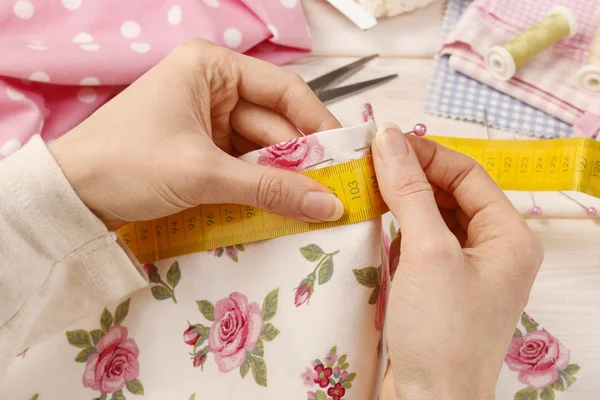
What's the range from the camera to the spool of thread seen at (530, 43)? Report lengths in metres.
0.547
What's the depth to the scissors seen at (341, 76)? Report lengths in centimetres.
56.1
